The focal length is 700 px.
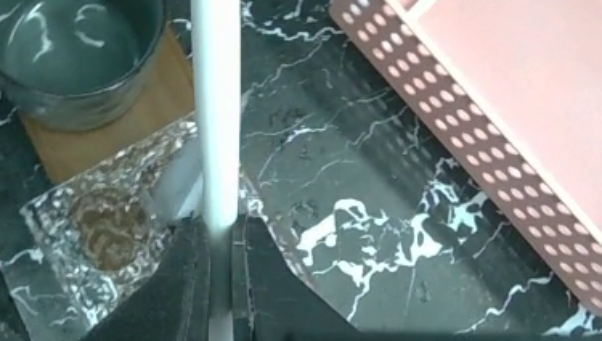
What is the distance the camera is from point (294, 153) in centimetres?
44.4

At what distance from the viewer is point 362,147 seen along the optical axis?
45.6 centimetres

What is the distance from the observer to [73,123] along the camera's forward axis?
350 millimetres

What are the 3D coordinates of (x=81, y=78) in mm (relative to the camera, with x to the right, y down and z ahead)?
(-125, -52, 383)

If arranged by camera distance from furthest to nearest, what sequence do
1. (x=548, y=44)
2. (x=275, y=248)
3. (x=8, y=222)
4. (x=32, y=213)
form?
1. (x=548, y=44)
2. (x=8, y=222)
3. (x=32, y=213)
4. (x=275, y=248)

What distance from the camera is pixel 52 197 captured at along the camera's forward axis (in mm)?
298

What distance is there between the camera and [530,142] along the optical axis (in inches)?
19.11

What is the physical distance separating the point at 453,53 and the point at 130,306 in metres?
0.42

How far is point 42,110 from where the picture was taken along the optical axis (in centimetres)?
32.4

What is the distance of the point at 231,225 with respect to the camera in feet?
0.43

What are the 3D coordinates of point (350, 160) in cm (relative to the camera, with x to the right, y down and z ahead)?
(3.1, -0.7, 45.3)

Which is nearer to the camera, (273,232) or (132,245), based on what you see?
(132,245)

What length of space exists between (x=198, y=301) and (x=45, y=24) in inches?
12.97

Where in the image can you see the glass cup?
(69,28)

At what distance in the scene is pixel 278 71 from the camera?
0.45 m

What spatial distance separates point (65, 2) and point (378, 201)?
0.746 ft

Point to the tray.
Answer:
[116, 131]

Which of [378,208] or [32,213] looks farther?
[378,208]

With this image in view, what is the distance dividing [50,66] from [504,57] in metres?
0.30
